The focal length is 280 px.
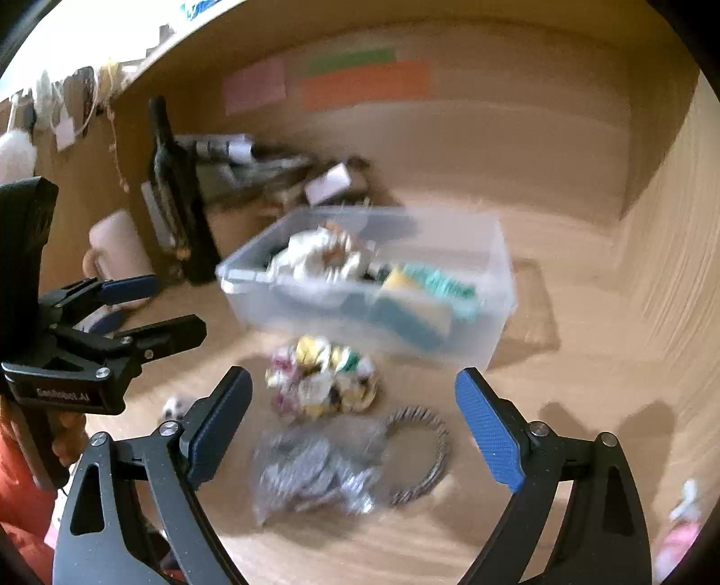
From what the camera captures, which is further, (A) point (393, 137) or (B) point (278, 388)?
(A) point (393, 137)

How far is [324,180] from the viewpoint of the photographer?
1.224 ft

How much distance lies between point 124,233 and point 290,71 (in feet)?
1.204

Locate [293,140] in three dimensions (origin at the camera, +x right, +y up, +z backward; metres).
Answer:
(-0.103, 0.273, -0.419)

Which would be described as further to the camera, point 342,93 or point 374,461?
point 342,93

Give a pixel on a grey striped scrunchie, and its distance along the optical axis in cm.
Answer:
[324,473], 12.8 cm

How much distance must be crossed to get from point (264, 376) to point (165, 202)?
0.271 meters

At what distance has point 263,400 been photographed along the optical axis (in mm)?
212

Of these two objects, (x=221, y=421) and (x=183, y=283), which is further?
(x=183, y=283)

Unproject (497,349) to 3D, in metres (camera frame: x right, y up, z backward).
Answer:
(0.129, -0.046, -0.223)

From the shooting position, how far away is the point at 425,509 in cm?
12.9

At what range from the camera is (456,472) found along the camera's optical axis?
0.146 meters

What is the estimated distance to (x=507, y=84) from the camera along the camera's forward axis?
0.248m

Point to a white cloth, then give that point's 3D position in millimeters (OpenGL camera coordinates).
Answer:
(324, 259), at (-25, 34, -238)

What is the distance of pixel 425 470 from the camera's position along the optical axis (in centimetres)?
15.2

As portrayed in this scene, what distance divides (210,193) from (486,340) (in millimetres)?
419

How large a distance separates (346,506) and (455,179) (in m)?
0.413

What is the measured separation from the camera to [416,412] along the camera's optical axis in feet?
0.616

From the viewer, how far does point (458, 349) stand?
0.201m

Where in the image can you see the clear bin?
(477,333)

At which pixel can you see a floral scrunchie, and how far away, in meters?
(322, 383), 0.196 meters
